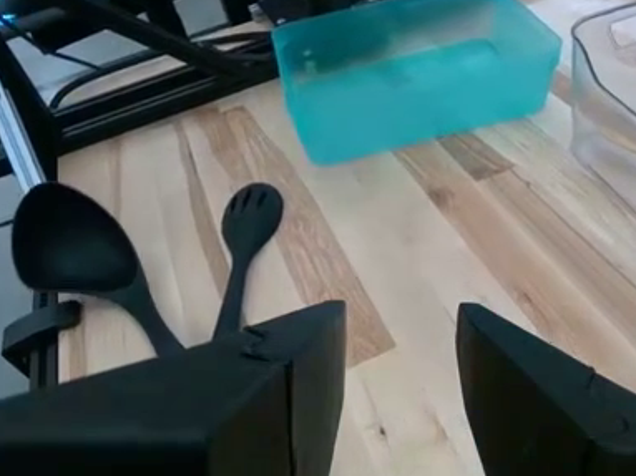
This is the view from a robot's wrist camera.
Query: distance camera the surface at x=364, y=34
I need it in metres. Reply in plain English.
Result: The surface at x=364, y=34 is at a depth of 0.618 metres.
Query: In this image, is the surface at x=635, y=85 over 0.99 metres away from the camera? Yes or no?
Result: no
Query: What is the distance between the surface at x=65, y=254 and the surface at x=364, y=34, measured point to point (metres)? Reply in plain English.
Result: The distance separating the surface at x=65, y=254 and the surface at x=364, y=34 is roughly 0.397 metres.
